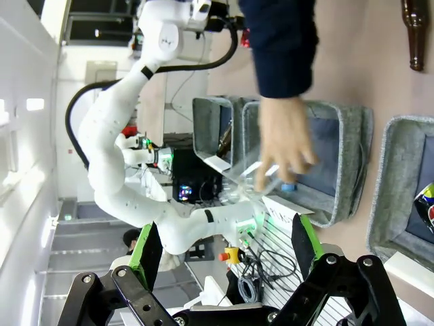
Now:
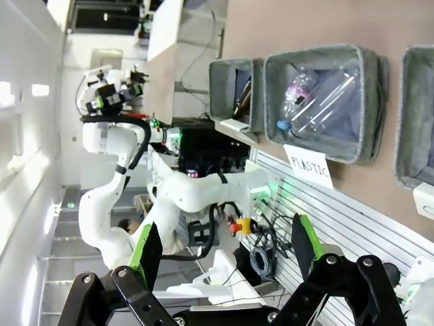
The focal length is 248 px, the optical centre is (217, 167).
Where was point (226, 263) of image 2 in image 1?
[215, 290]
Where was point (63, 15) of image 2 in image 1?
[57, 28]
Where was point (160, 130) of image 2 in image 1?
[151, 151]
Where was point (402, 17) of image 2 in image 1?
[393, 62]
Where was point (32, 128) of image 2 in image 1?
[28, 142]
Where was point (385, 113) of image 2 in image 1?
[366, 171]
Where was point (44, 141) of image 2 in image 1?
[40, 155]
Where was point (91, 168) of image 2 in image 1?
[87, 181]
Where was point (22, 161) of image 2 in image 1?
[17, 177]
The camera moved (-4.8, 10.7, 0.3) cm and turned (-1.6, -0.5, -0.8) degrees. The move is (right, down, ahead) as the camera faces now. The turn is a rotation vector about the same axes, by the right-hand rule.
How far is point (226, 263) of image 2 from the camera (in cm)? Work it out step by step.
Match in image 1: (215, 290)
Lens distortion: too large to triangulate
Depth ≈ 111.9 cm
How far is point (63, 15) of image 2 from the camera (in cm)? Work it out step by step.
Match in image 1: (57, 28)
Lens distortion: too large to triangulate
Depth ≈ 421.3 cm
